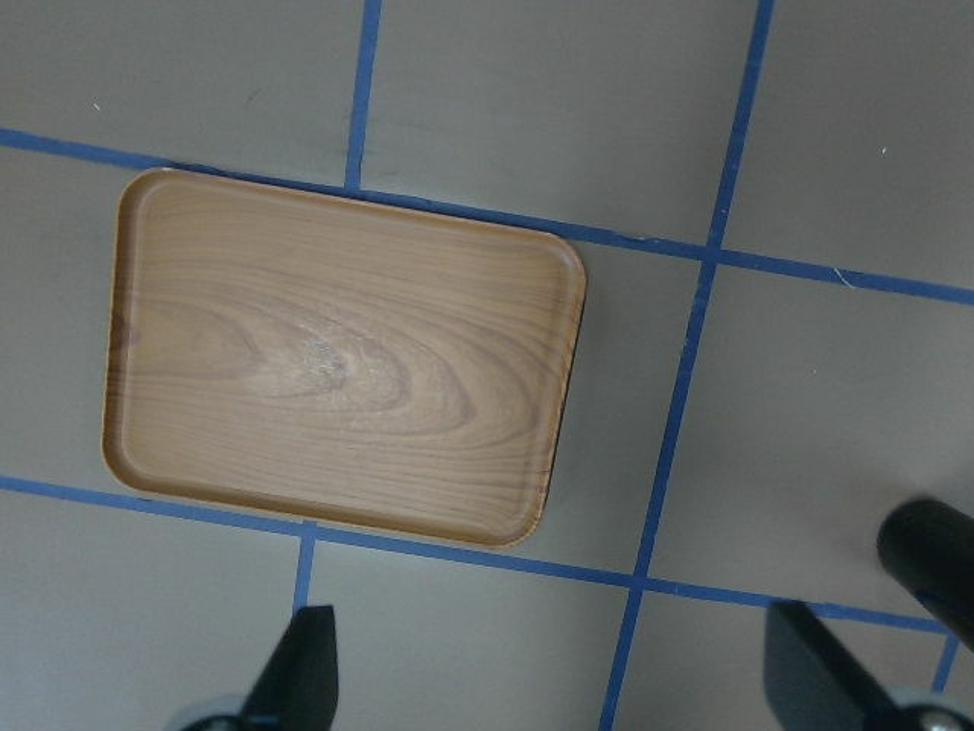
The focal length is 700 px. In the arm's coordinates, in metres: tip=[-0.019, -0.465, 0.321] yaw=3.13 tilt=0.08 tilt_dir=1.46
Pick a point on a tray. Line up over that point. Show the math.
Tray: at (332, 358)
Spot straight below the gripper: (513, 362)
Gap right in the image ≈ -0.125 m
Gap up in the image ≈ 0.004 m
Image right, in the arm's axes = (cos(yaw), sin(yaw)) = (cos(3.13), sin(3.13)) = (-1.000, 0.012)
Image up, in the arm's axes = (-sin(yaw), cos(yaw)) = (-0.012, -1.000)
Move = gap right * image right + gap up * image up = -0.125 * (-1.000, 0.012) + 0.004 * (-0.012, -1.000) = (0.125, -0.005) m
Goal = tip + move = (-0.019, -0.465) + (0.125, -0.005) = (0.106, -0.470) m
Length of the move = sqrt(0.125^2 + (-0.005)^2) = 0.125 m
Already lined up (within 0.02 m)? 0.125 >= 0.02, so no
